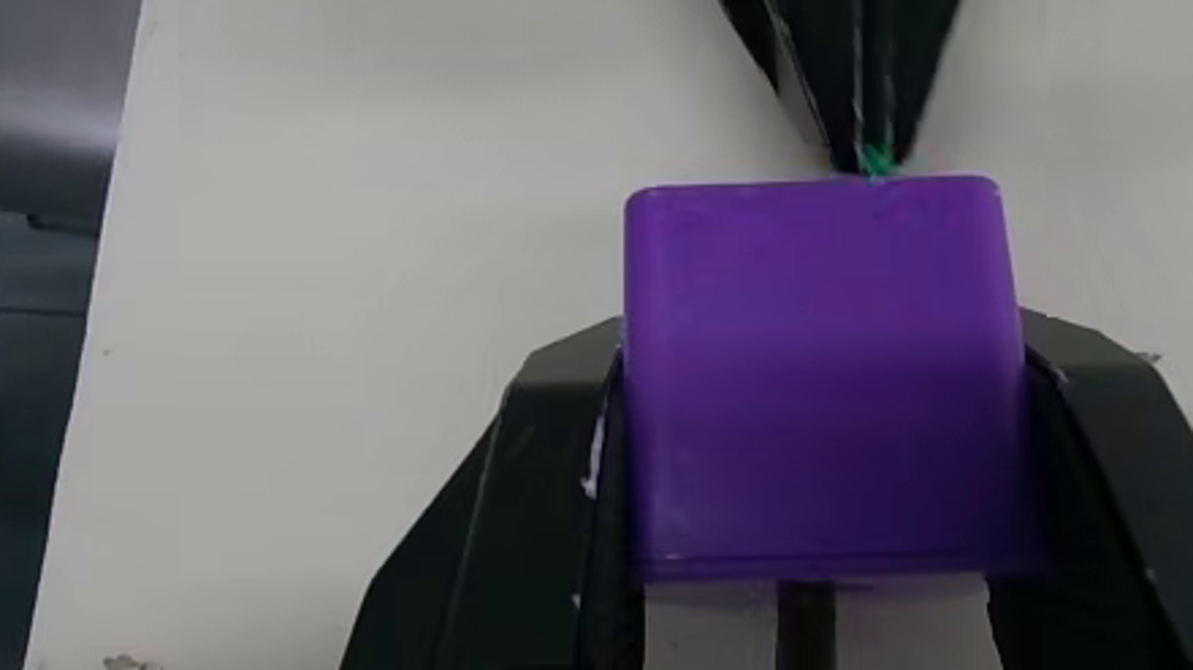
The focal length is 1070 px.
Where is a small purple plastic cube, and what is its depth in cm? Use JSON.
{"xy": [820, 378], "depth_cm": 7.6}
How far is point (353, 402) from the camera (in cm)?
10.8
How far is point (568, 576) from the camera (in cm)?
6.2
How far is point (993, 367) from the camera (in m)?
0.075
